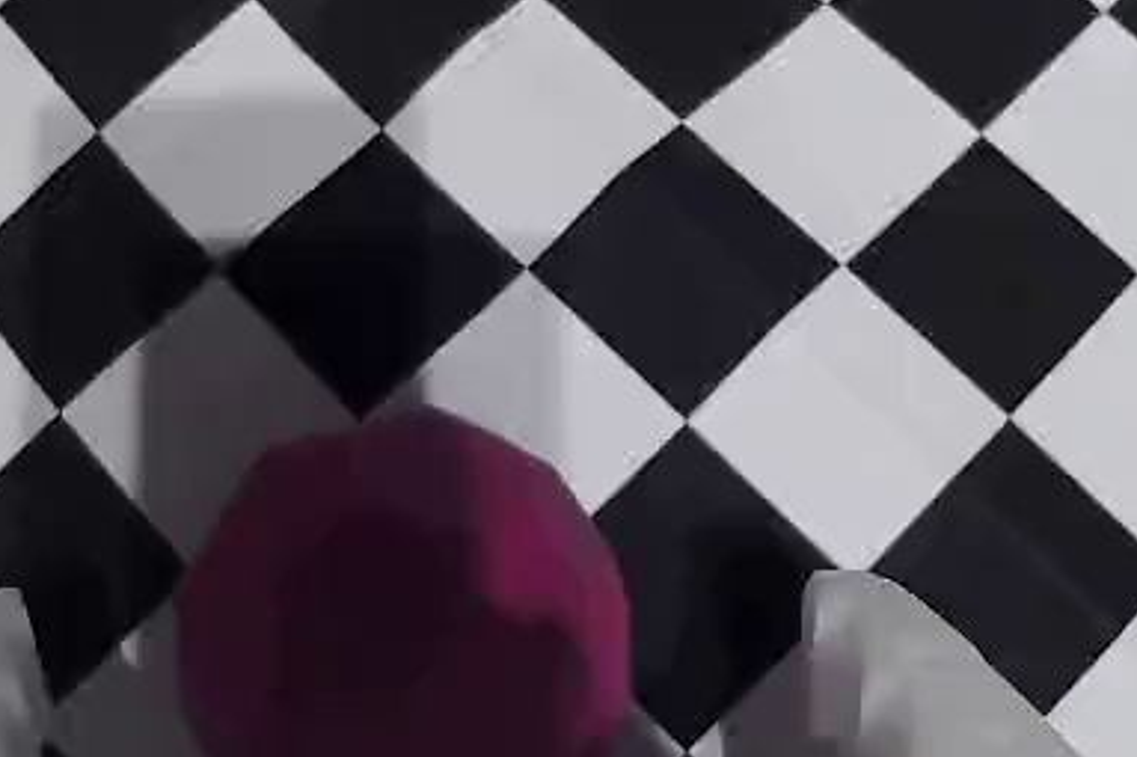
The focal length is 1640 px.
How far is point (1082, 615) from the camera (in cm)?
13.6
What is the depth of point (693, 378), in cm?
14.4
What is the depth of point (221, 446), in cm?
14.1
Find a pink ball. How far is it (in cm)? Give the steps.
Location: (405, 601)
Edge pixels: (212, 535), (603, 755)
Span in pixels = √((603 − 212)² + (755 − 535)²) = 449 px
Actual span ≈ 3.2 cm
Depth = focal length × actual span ÷ span in pixels = 1640 × 3.2 ÷ 449 = 11.7 cm
